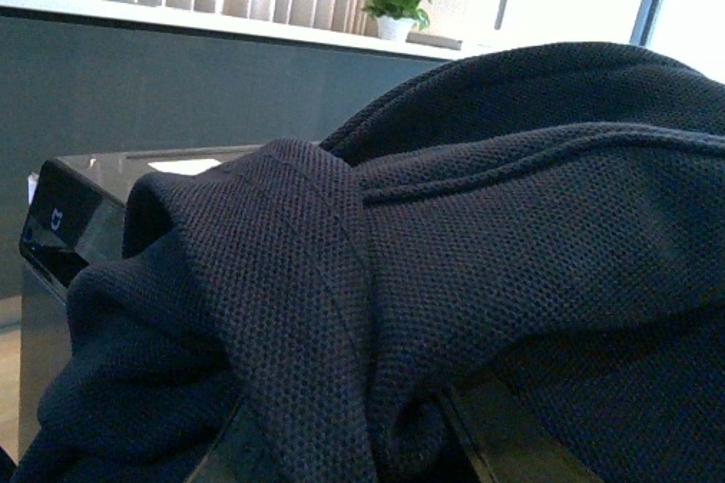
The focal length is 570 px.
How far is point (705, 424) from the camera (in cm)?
8.9
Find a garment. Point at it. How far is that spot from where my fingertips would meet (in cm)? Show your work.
Where the fingertips would meet: pixel (337, 302), depth ≈ 10.0 cm
Garment: pixel (545, 189), depth ≈ 8.1 cm
Ahead = object depth − fingertip depth = 8.1 − 10.0 = -1.9 cm
Right of the fingertips ≈ 2.8 cm
Down from the fingertips ≈ -2.0 cm
Straight-line distance = √(ahead² + right² + down²) = √((-1.9)² + 2.8² + (-2.0)²) = 3.9 cm
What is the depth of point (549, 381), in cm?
8.5
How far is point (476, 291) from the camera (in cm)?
7.2
